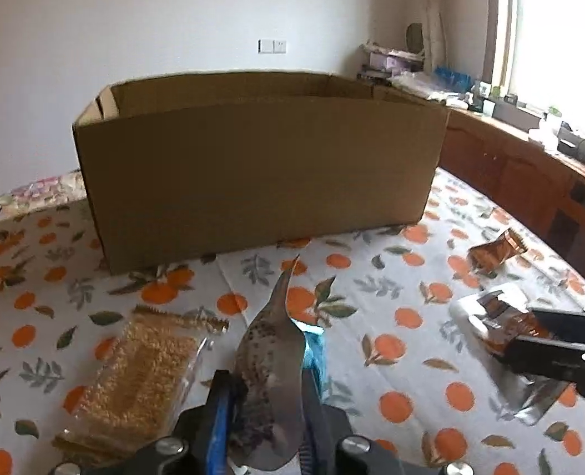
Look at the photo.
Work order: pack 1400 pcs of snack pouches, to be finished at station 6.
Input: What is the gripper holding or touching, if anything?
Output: A shiny silver and blue package
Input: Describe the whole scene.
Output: A brown cardboard box stands on a table covered by a white cloth with orange dots and grey leaves. In front of it are several small packages, one of them between the dark fingers of a gripper. Behind the table are a pale wall and, on the right, a wooden surface with assorted clutter by a bright window.
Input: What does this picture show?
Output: A robot gripper holds a shiny package over a table with a patterned cloth, with a cardboard box and other small packages around it.
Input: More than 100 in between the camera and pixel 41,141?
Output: No.
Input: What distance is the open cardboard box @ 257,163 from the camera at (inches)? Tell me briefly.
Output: 9.3 in or so.
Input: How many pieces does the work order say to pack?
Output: 1400 pcs
